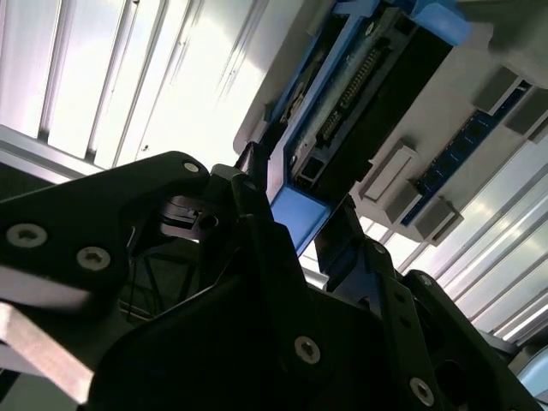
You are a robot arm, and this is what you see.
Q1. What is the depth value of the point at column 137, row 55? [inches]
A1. 10.0 in

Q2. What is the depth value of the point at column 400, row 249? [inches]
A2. 13.5 in

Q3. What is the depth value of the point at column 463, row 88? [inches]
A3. 10.0 in

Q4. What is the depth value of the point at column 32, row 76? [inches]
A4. 10.3 in

